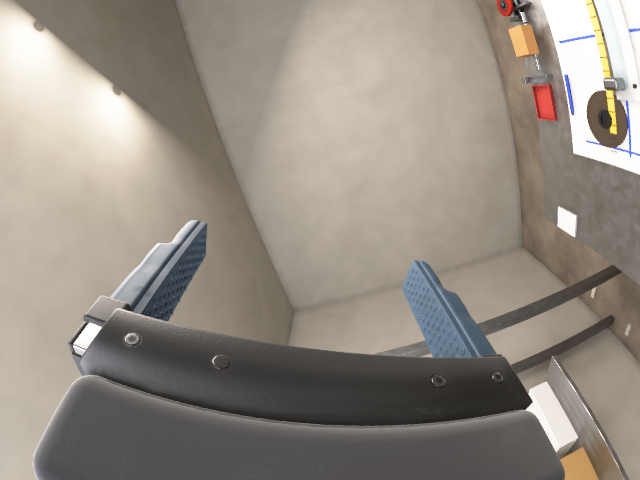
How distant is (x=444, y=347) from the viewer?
0.108 metres

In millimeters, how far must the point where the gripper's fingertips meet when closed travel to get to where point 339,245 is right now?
2675

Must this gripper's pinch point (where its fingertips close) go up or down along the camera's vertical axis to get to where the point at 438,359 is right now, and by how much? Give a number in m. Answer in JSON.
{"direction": "down", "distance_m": 0.022}

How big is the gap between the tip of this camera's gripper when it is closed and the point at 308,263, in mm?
2774

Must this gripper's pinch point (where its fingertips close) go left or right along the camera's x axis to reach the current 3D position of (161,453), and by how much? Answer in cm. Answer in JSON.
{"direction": "left", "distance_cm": 2.0}

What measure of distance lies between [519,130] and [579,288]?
64.44 inches

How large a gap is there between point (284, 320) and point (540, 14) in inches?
115.86

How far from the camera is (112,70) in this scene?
1107 mm

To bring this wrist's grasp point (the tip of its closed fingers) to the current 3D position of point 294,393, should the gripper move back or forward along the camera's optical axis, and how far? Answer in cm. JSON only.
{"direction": "back", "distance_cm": 10.0}

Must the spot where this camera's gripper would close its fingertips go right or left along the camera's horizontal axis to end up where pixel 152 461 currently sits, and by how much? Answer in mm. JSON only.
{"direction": "left", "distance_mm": 21}

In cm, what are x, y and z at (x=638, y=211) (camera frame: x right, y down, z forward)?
(101.2, -9.1, 52.1)

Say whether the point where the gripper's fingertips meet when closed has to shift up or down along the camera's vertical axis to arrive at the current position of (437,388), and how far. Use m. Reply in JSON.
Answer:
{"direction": "down", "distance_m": 0.025}

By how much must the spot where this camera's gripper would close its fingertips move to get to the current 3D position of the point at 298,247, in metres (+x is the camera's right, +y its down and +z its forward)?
(-0.206, 0.064, 2.696)

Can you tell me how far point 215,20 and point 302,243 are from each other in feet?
7.584

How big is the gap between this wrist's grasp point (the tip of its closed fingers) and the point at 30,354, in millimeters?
993

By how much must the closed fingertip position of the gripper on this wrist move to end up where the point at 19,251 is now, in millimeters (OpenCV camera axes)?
(-941, 27, 414)

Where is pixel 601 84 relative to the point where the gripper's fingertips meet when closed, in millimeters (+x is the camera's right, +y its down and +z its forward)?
(888, -498, 357)

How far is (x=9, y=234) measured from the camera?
53.5 centimetres

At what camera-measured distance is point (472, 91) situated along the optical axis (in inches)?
84.63

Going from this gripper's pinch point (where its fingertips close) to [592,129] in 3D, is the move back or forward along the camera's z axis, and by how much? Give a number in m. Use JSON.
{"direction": "forward", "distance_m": 0.478}
